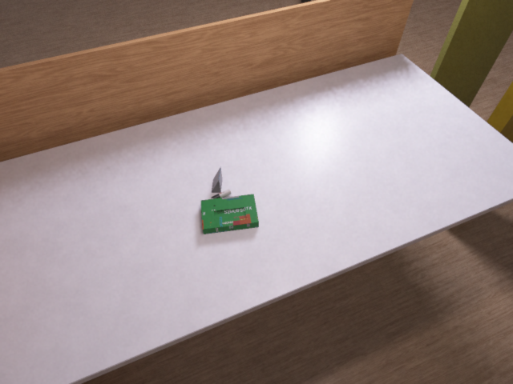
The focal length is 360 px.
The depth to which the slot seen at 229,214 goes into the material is 0.6 cm.
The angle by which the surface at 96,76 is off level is 90 degrees.
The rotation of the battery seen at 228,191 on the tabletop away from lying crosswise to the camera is 30 degrees.
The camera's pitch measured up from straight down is 38 degrees.
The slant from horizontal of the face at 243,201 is 0 degrees.
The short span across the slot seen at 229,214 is 4.0 cm.
